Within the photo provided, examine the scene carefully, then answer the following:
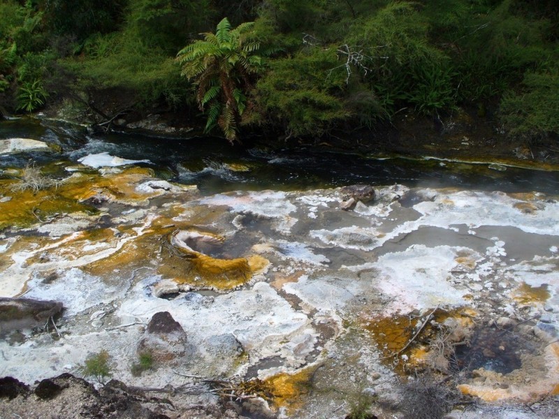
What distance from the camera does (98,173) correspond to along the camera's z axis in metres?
10.1

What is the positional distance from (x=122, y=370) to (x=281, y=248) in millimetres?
2865

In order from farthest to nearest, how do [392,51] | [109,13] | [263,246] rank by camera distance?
[109,13]
[392,51]
[263,246]

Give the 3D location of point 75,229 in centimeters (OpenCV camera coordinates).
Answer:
(-318, 31, 753)

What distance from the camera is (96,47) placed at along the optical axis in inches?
558

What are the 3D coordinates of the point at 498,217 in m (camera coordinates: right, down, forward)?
(3.44, 0.13, 7.58)

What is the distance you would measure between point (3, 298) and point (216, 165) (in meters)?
5.90

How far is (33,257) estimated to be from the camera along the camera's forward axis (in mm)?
6652

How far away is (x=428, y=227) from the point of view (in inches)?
292

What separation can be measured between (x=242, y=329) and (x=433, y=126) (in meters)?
8.13

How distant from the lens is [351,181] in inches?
389

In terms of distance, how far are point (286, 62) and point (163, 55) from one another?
3983 mm

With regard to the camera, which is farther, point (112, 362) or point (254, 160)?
point (254, 160)

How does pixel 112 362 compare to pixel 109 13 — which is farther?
pixel 109 13

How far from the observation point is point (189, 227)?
24.4 feet

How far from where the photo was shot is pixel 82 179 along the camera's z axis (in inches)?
378

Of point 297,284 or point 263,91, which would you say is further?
point 263,91

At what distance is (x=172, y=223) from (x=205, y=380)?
11.3 ft

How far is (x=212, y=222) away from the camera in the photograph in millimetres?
7723

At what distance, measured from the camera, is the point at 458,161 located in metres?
10.7

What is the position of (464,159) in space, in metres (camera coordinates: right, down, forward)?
(4.15, -1.12, 10.82)

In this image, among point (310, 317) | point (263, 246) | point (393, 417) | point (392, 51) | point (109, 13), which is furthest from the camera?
point (109, 13)

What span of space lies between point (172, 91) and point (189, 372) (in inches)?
340
